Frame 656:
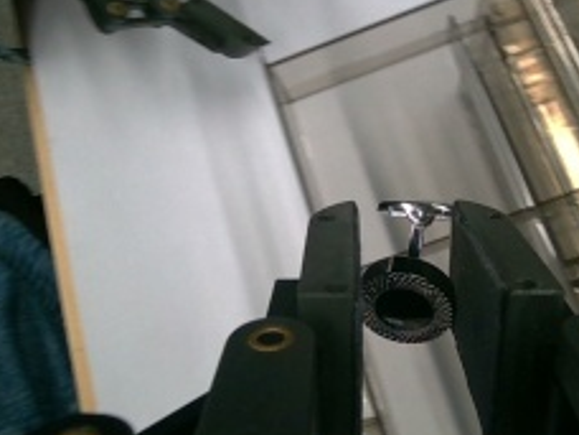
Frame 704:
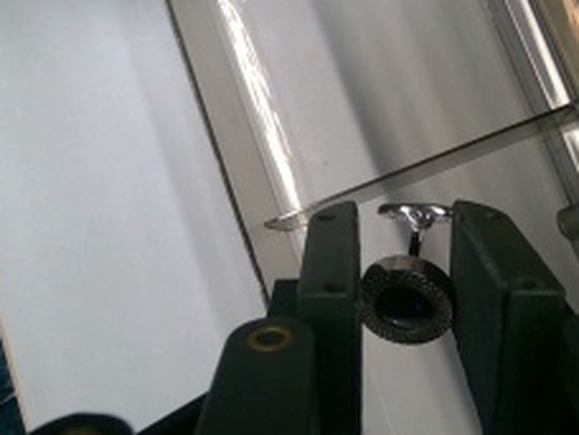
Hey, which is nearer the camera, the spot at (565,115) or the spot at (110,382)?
spot at (565,115)
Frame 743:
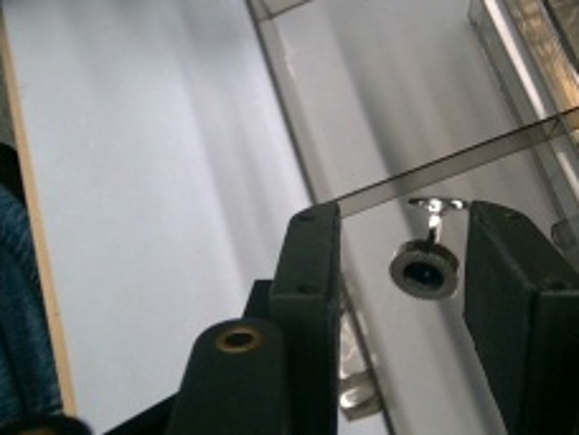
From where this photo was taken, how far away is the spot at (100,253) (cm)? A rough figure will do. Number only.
25
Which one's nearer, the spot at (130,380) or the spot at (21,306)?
spot at (130,380)
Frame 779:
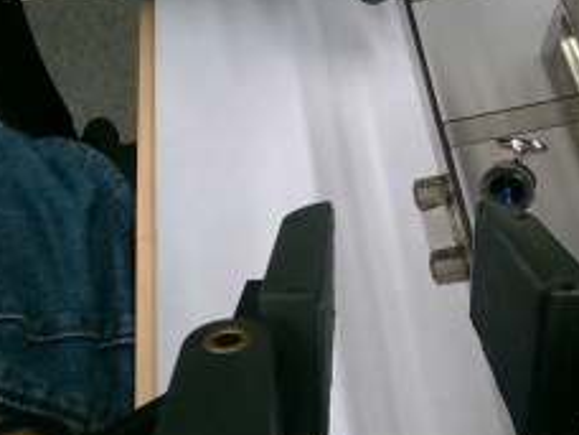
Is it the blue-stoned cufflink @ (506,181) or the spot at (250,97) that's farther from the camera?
spot at (250,97)
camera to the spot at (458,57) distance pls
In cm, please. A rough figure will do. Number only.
29
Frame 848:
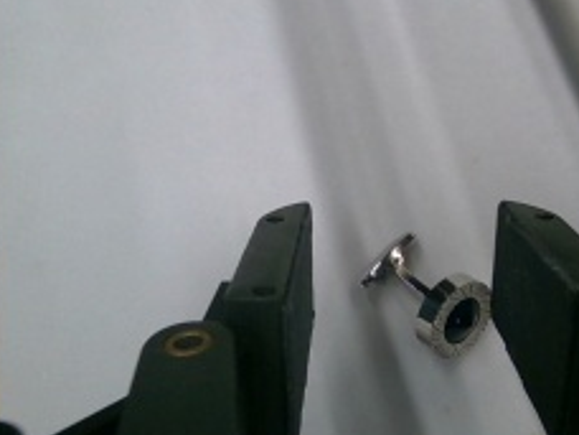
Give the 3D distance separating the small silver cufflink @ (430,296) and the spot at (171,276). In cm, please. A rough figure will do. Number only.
6
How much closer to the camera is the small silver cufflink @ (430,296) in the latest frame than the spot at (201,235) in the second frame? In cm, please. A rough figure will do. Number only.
9
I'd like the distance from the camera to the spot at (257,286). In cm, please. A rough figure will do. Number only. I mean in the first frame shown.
26
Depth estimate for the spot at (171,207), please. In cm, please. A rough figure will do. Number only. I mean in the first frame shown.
28
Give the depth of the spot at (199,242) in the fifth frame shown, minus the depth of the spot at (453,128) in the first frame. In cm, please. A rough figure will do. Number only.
-13
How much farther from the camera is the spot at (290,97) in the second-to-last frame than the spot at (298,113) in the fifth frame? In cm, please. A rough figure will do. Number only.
15
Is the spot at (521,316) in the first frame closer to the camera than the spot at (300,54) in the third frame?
Yes.
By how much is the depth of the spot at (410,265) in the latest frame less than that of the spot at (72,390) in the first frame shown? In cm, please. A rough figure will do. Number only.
18
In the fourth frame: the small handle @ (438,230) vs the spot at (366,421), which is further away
spot at (366,421)
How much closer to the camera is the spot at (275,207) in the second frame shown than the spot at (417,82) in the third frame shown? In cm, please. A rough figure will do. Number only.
3
